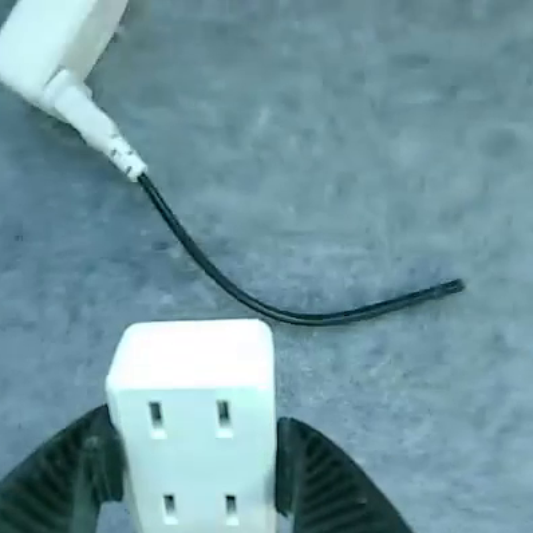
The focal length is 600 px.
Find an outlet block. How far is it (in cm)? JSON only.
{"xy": [189, 462], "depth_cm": 12.0}
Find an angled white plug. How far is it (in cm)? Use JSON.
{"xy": [54, 46], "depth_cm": 19.5}
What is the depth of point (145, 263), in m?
0.216
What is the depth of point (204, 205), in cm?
21.0
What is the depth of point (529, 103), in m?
0.191
